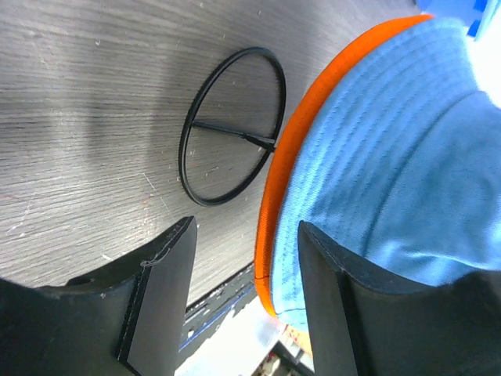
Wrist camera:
Query: If the orange brim at (371,39) were pushed to the left in the image, would it end up nearer the photo's centre?
Result: yes
Query: If the picture were mirrored top-to-bottom, would the blue hat at (395,175) then sit nearer the bottom edge than the orange brim at (371,39)?
Result: no
